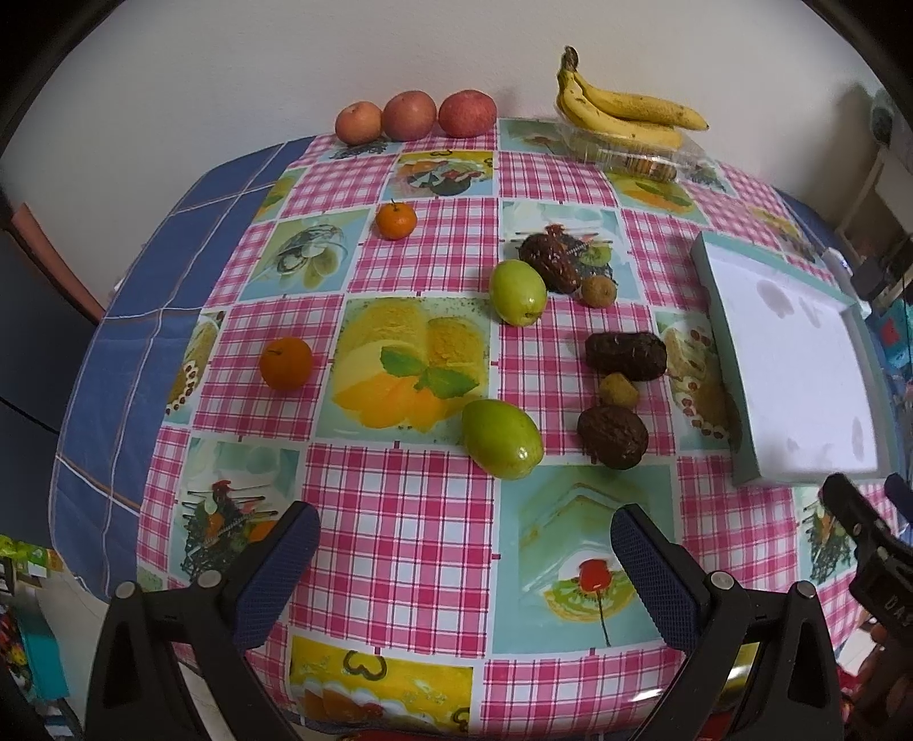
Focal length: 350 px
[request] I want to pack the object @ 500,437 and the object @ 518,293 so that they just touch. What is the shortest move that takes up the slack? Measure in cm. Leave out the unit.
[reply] 6.4
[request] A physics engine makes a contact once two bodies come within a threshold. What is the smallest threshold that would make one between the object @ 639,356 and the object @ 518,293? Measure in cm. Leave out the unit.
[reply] 3.4
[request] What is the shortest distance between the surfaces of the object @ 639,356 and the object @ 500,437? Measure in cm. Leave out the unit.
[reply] 6.2
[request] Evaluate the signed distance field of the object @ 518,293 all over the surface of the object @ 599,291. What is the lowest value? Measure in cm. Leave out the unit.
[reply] 3.4
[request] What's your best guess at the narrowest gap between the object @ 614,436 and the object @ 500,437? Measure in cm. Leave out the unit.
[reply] 2.7
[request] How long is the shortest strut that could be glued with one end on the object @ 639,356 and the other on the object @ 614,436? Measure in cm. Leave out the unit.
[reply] 2.6
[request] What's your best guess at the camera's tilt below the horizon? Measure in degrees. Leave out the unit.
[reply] 62
